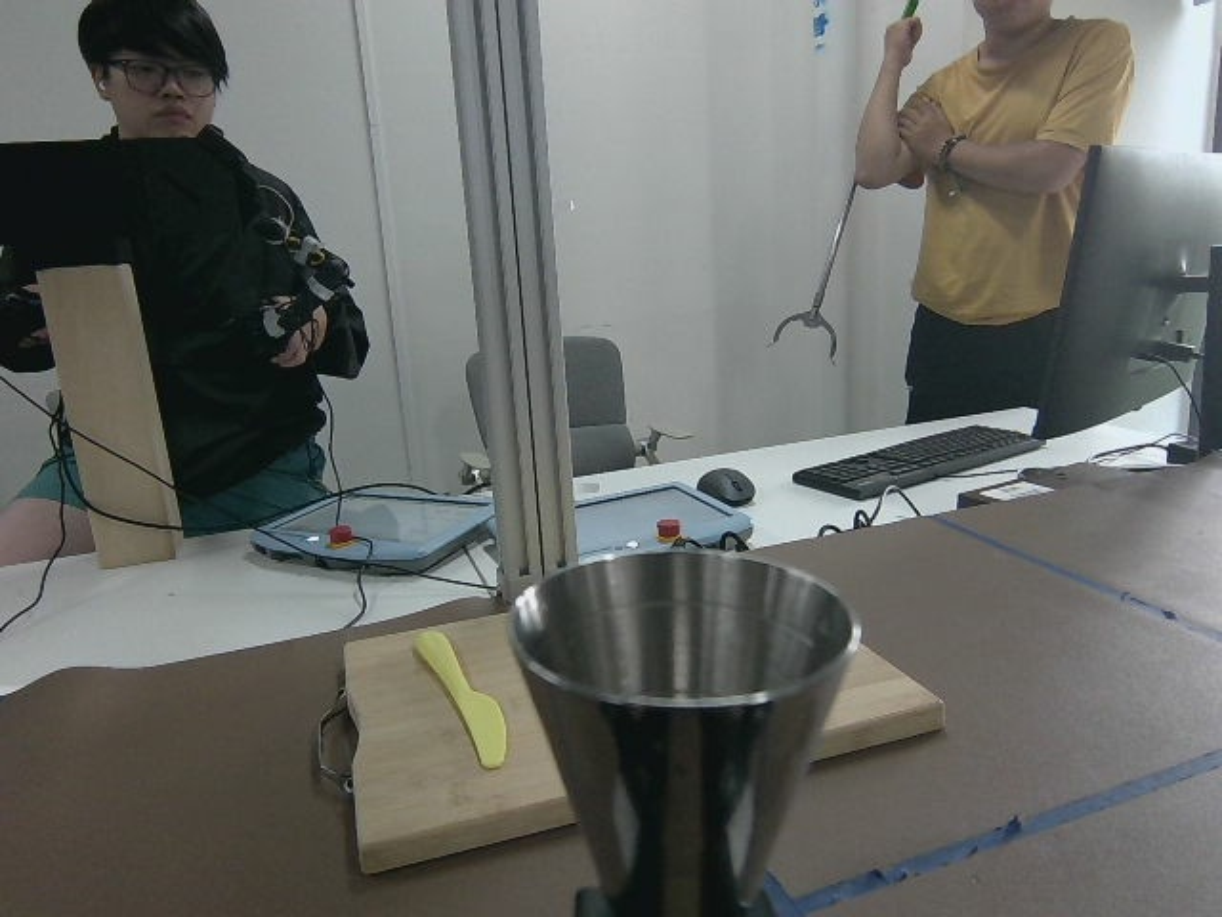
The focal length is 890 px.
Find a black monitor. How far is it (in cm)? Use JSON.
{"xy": [1131, 316], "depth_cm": 104.6}
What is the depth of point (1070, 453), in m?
1.416
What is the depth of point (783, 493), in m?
1.327
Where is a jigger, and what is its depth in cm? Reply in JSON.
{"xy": [655, 768], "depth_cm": 18.4}
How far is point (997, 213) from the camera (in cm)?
173.5
